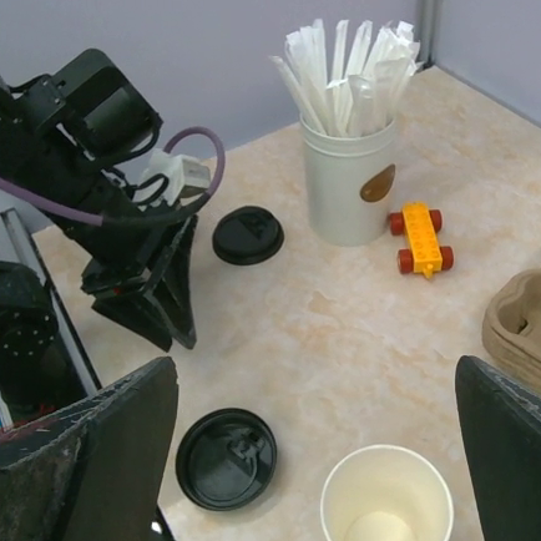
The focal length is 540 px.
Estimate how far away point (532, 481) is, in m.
0.094
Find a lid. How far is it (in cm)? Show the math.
Pixel: (226, 455)
Edges: (226, 409), (226, 510)
Apparent size = 510 − 409 = 101 px
True size ≈ 8.9 cm
Distance from the camera = focal length × true size ÷ apparent size = 540 × 8.9 ÷ 101 = 47.6 cm
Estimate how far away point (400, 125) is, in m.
0.834
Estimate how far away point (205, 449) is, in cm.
49.7
